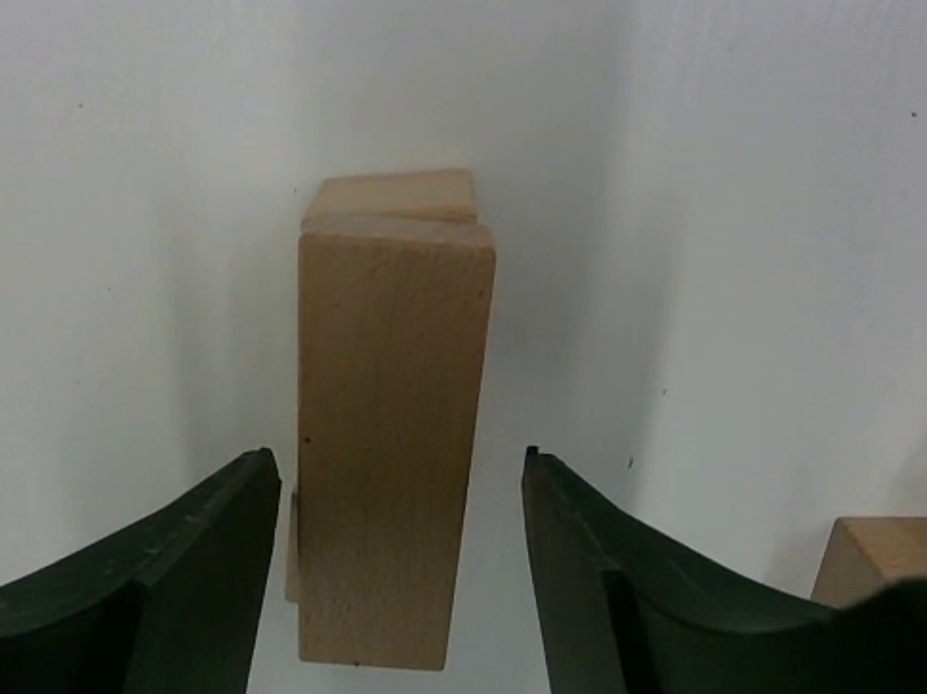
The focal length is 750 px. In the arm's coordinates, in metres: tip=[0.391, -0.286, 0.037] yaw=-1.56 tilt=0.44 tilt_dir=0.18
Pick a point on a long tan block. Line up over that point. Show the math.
Long tan block: at (395, 433)
Spot straight below the gripper: (396, 469)
Gap right in the image ~ 0.002 m
Gap up in the image ~ 0.020 m
Image right, in the arm's axes = (cos(yaw), sin(yaw)) = (cos(-1.56), sin(-1.56)) = (0.011, -1.000)
Image up, in the arm's axes = (-sin(yaw), cos(yaw)) = (1.000, 0.011)
Move = gap right * image right + gap up * image up = 0.002 * (0.011, -1.000) + 0.020 * (1.000, 0.011) = (0.020, -0.002) m
Goal = tip + move = (0.391, -0.286) + (0.020, -0.002) = (0.411, -0.288) m
Distance to move = sqrt(0.020**2 + (-0.002)**2) = 0.02010 m
Lined up already (within 0.02 m)? 0.02010 >= 0.02, so no
